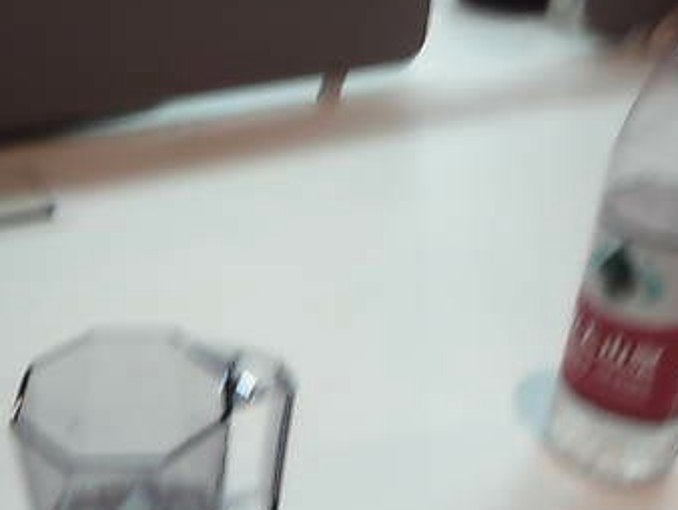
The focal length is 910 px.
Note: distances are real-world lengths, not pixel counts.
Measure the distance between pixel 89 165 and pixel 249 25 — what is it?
7.62 inches

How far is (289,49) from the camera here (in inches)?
33.20

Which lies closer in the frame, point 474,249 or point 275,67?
point 474,249

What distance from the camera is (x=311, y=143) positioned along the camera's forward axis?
80.9cm

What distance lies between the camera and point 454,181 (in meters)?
0.756

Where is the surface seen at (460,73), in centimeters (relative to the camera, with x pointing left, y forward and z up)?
(-12.8, 100.2, 19.4)

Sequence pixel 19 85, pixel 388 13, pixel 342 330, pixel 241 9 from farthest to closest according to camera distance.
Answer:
pixel 388 13
pixel 241 9
pixel 19 85
pixel 342 330

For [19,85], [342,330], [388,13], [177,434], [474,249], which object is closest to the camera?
[177,434]

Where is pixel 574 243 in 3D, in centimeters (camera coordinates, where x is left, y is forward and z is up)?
(-16.6, 67.3, 0.7)

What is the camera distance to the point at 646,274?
0.406 meters

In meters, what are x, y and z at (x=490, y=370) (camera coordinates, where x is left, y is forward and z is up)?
(-0.086, 0.530, -0.066)

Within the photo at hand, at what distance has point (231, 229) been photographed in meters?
0.661

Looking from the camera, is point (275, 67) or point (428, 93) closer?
point (275, 67)

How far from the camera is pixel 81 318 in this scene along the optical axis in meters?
0.547

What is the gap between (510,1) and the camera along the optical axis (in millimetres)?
1199

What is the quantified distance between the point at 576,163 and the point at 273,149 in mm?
257

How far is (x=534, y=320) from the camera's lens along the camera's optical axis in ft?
1.909

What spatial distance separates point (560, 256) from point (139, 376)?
1.245ft

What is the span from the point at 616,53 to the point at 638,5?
0.183 ft

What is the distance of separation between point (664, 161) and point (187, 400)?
8.61 inches

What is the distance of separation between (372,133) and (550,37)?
397 millimetres

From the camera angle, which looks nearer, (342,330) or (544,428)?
(544,428)

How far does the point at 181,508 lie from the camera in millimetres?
314
